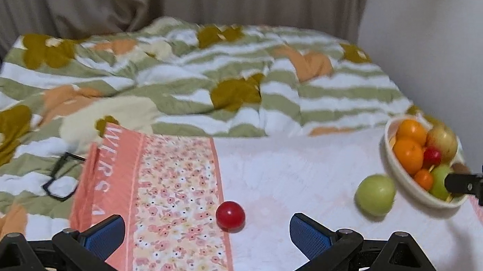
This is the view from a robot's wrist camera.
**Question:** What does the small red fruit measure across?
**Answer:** Around 3.4 centimetres across.

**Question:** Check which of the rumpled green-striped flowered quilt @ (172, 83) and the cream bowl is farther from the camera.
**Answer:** the rumpled green-striped flowered quilt

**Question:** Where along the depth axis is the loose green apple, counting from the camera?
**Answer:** About 26.2 centimetres.

